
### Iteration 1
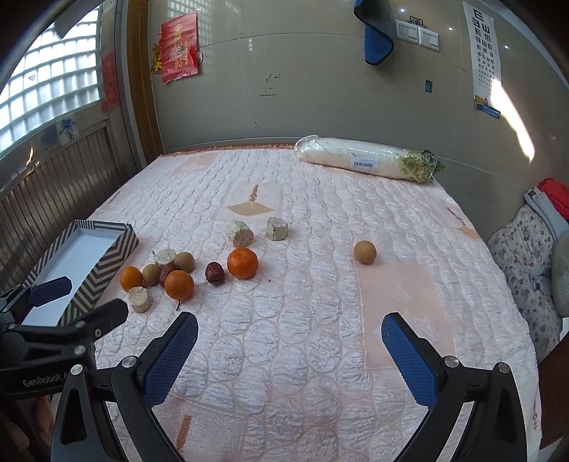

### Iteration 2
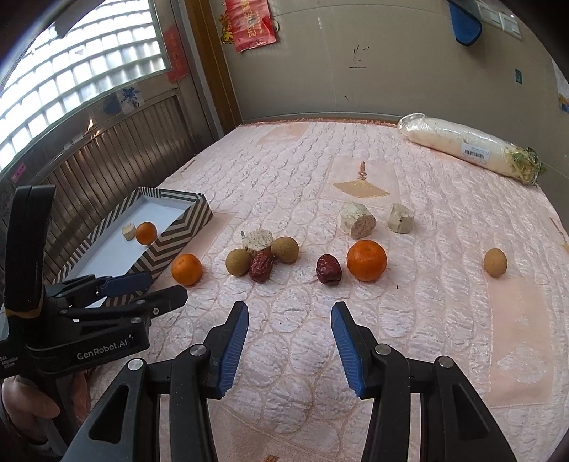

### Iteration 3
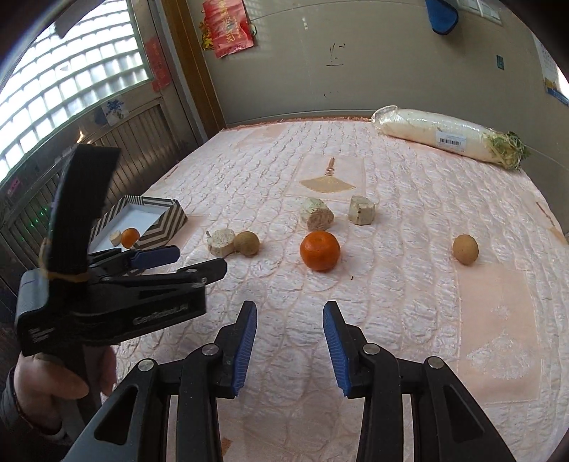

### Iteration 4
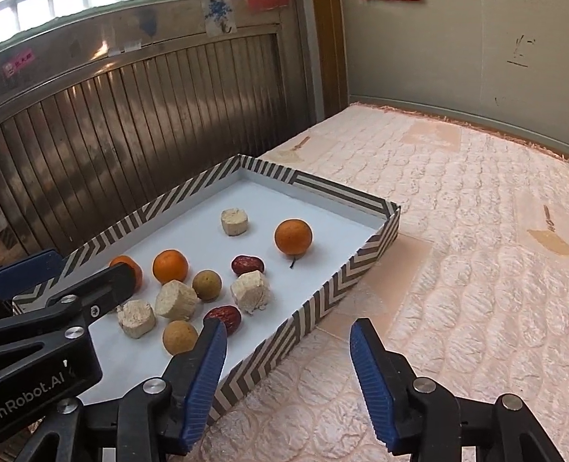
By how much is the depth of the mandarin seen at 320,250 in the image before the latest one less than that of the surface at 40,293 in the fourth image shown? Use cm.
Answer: 6.4 centimeters.
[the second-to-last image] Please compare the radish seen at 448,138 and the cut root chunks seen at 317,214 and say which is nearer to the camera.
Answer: The cut root chunks.
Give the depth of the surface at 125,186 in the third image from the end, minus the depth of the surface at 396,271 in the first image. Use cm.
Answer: 22.2 centimeters.
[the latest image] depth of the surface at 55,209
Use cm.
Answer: Approx. 35.1 centimeters.
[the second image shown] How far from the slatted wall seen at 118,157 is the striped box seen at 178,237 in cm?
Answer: Approx. 43.0 centimeters.
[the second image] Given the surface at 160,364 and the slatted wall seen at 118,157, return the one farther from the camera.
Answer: The slatted wall seen at 118,157.
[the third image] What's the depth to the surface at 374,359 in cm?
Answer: Approx. 7.1 centimeters.
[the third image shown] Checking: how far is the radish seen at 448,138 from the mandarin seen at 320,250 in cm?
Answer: Approx. 33.9 centimeters.
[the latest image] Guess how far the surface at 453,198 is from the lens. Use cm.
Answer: Approx. 32.7 centimeters.
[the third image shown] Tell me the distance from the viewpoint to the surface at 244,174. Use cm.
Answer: Approx. 34.7 centimeters.
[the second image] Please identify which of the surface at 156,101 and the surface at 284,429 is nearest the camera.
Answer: The surface at 284,429.
